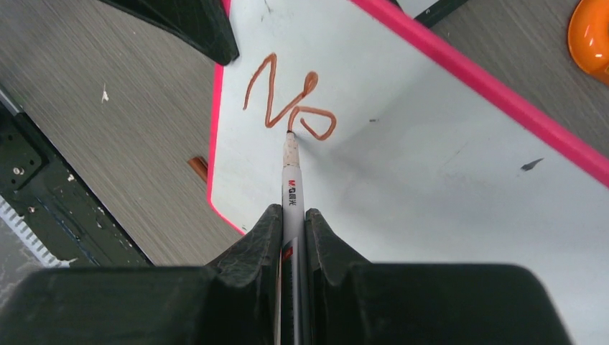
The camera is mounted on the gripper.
Weighing the surface at (589, 327) against the surface at (20, 33) for camera distance, the nearer is the surface at (589, 327).
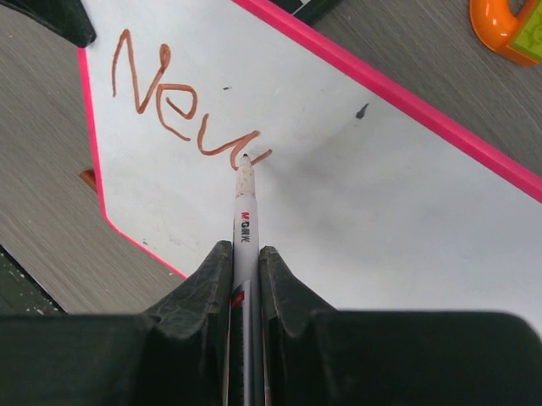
Weighing the surface at (195, 341) against the surface at (411, 140) for camera distance, the nearer is the surface at (195, 341).
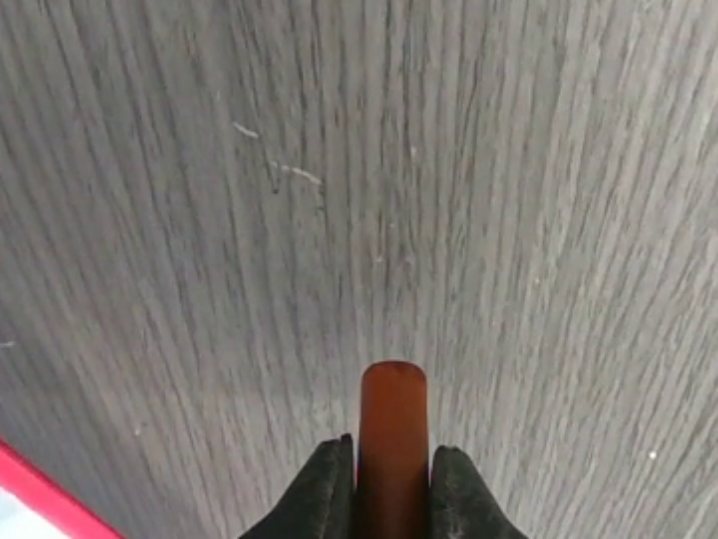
Weighing the surface at (661, 446) against the surface at (40, 200) for camera distance, the nearer is the surface at (40, 200).
